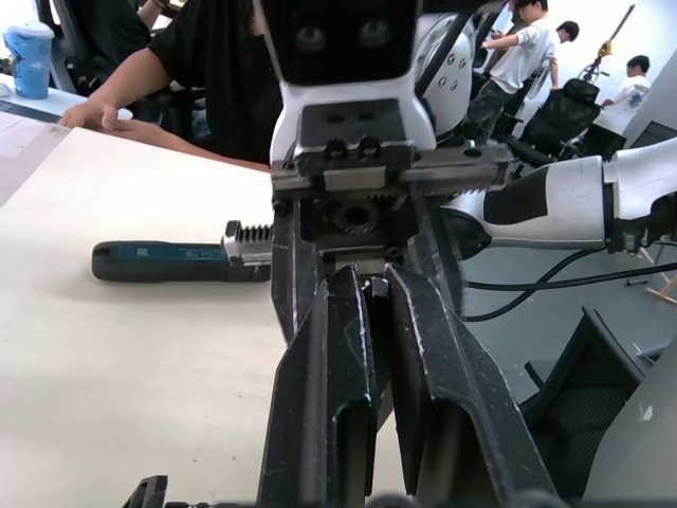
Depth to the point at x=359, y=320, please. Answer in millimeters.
71 millimeters
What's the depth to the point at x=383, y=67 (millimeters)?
125 millimeters
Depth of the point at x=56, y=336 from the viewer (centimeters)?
31.1 centimeters
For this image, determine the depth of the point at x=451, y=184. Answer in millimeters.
125 millimeters
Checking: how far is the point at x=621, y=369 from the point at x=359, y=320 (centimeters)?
65.1 centimeters
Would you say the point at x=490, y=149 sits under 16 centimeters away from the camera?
yes
